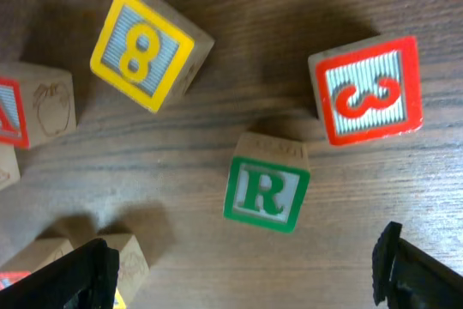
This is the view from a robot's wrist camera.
Input: The cube at (x=268, y=181) — how wide is it in reality? Report lengths in centimetres.
Output: 2.9 cm
Input: Checking: how far is the cube at (x=268, y=181) from my camera right now? Report lengths in centimetres.
Output: 10.6 cm
